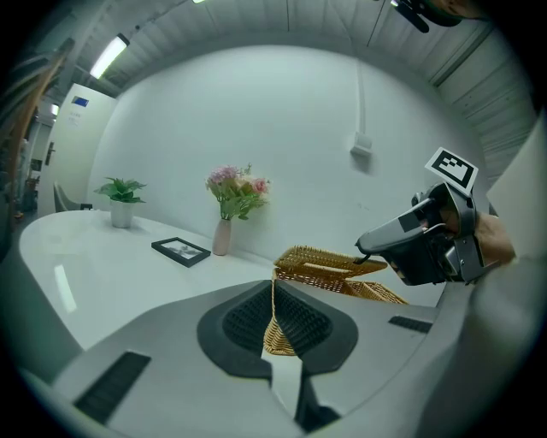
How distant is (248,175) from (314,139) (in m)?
0.351

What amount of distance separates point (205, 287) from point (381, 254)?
33.8cm

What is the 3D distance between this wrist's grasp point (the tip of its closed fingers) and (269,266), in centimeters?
38.5

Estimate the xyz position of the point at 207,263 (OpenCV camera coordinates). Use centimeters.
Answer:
(-20.0, 13.8, 36.2)

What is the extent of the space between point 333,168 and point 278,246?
414 millimetres

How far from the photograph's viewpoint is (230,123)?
56.1 centimetres

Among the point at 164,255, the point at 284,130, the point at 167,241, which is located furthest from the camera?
the point at 284,130

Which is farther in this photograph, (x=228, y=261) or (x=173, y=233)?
(x=173, y=233)

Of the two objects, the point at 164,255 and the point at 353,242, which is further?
the point at 353,242

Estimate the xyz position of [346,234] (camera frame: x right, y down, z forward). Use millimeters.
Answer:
(317, 71, 508)

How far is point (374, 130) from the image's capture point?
0.485 m

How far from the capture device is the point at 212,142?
1.874ft

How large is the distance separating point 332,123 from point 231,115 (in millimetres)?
514

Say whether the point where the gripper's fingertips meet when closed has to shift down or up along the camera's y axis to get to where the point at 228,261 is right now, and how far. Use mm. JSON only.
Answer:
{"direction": "down", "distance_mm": 94}

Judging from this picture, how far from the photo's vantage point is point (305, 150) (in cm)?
52.3

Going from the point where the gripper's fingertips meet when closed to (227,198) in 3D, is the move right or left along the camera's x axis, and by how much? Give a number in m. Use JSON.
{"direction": "left", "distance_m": 0.156}

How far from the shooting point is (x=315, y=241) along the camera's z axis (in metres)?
0.522

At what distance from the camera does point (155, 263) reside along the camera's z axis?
0.840 ft

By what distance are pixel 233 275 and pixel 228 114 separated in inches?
30.03

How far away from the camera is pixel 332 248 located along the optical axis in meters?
0.514

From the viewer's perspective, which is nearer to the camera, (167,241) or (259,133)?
(167,241)

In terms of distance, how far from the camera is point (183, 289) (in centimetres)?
22.0

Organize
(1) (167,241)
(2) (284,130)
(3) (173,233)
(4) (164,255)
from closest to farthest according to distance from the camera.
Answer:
(4) (164,255)
(1) (167,241)
(3) (173,233)
(2) (284,130)

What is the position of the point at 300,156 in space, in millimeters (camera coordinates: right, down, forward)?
(121, -266, 525)

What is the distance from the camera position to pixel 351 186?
1.656ft

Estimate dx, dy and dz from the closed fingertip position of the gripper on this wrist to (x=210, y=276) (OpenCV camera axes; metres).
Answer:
(-0.169, 0.099, 0.192)

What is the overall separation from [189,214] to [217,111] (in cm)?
58.7
